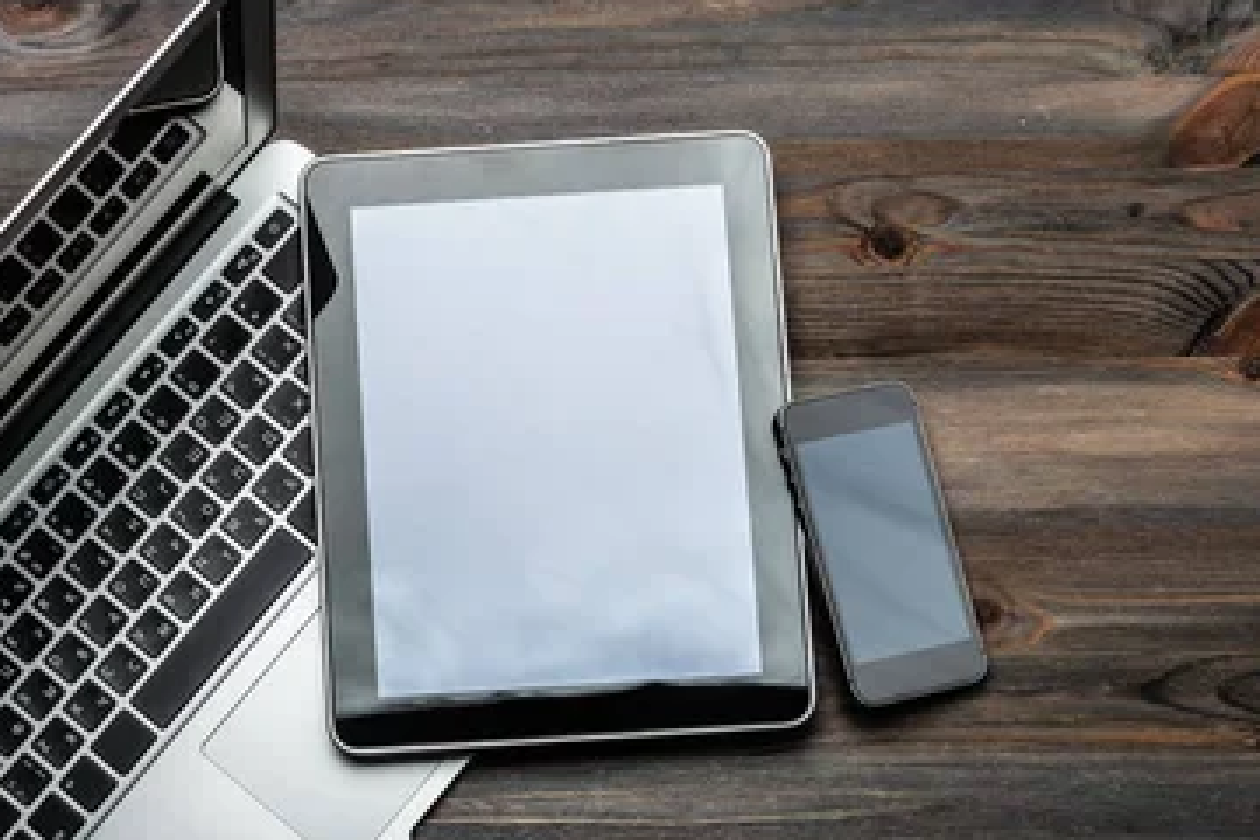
Q1. does the camera sit more than 0.7 m from the laptop keyboard at (110, 579)
Write 1 for yes and 0 for no.
A1. 1

Q2. What's the z-distance of the surface at (446, 19) from the camera? I need it in metres.
A2. ~1.25 m

Q3. Quick one: depth of the tablet at (554, 442)? I need it in metres.
A3. ~1.20 m

Q4. Depth of the laptop at (78, 582) from the viewer? I need it in metres.
A4. ~1.21 m

Q5. Roughly how far is the tablet at (554, 442) from the smartphone at (880, 544) in the actual scene? I need it in metres.
A5. ~0.13 m

